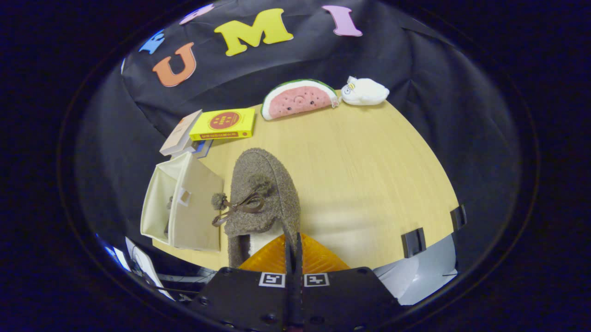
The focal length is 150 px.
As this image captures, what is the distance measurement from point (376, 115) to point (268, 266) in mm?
623

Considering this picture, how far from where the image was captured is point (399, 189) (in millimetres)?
309

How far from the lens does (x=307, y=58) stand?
57.2 centimetres

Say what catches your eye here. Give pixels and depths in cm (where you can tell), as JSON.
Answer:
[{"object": "watermelon plush", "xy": [299, 99], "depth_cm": 49.8}, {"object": "brown fuzzy shoe", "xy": [263, 193]}, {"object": "small pompom", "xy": [218, 200]}, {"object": "cream storage box", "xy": [184, 207], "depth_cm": 24.0}, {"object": "yellow book", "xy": [223, 124], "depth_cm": 52.0}, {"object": "wooden table", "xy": [369, 157], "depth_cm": 39.2}]

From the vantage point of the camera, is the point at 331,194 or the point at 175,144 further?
the point at 175,144

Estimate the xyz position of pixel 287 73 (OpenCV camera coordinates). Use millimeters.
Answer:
(-65, -593, 649)

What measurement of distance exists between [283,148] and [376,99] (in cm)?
42.2

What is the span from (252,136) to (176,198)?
39.9 centimetres

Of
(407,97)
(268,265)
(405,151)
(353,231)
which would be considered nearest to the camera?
(268,265)

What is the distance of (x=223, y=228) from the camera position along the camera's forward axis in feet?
1.100

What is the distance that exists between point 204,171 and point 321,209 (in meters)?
0.326

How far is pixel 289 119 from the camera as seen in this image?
0.568 metres

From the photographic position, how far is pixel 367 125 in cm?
47.5

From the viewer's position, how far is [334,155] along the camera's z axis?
16.44 inches

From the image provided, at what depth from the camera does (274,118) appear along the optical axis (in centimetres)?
59.3

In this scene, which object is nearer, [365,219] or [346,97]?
[365,219]

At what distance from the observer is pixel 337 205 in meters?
0.319

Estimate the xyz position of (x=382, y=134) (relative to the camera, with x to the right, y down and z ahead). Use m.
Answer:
(0.283, -0.133, 0.439)
